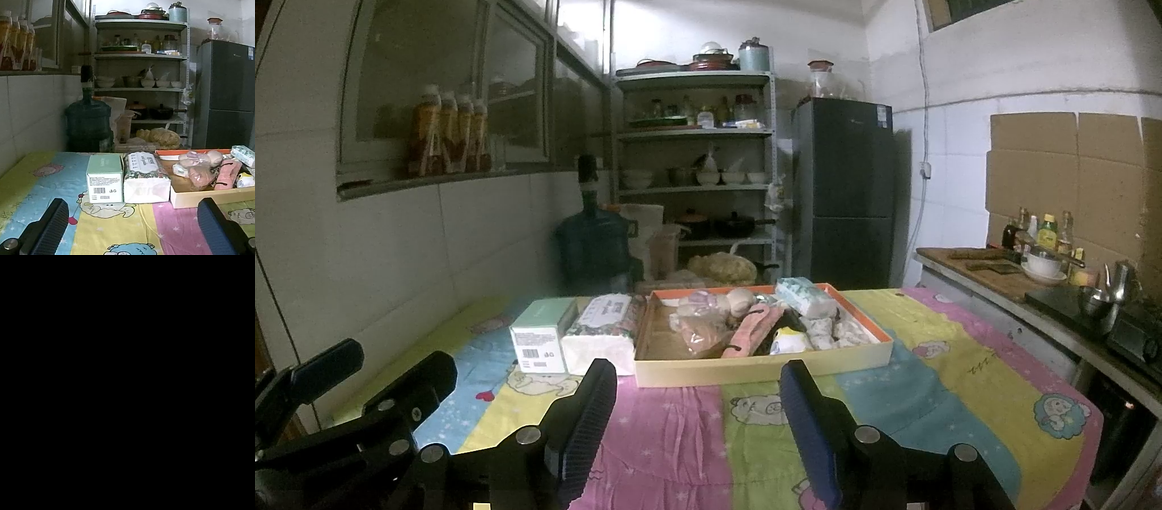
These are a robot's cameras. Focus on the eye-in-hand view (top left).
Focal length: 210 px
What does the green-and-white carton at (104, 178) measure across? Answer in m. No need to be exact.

0.07 m, roughly.

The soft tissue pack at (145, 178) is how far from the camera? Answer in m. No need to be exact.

0.37 m, roughly.

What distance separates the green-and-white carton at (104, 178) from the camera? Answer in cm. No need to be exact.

About 36 cm from the camera.

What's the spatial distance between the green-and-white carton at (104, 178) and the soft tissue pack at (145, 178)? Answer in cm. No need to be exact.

It comes to 7 cm.

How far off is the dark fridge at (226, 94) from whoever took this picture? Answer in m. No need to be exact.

About 1.97 m.

